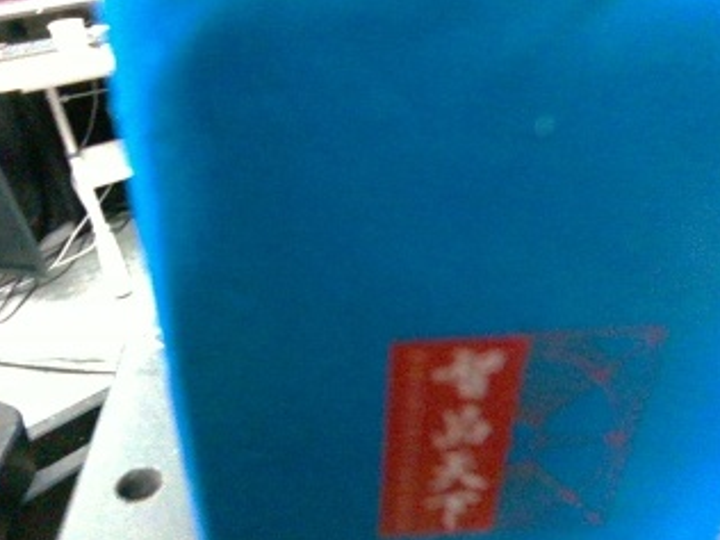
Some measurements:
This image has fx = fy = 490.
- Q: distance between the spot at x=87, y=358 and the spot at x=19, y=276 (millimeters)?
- ~469 mm.
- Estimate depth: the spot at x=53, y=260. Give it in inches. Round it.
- ~68 in.
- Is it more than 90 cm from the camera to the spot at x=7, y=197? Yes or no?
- Yes.
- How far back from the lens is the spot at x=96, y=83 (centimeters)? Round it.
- ~159 cm.
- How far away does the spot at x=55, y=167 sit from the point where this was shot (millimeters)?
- ~1666 mm.
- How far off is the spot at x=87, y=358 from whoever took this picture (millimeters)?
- ~1354 mm.
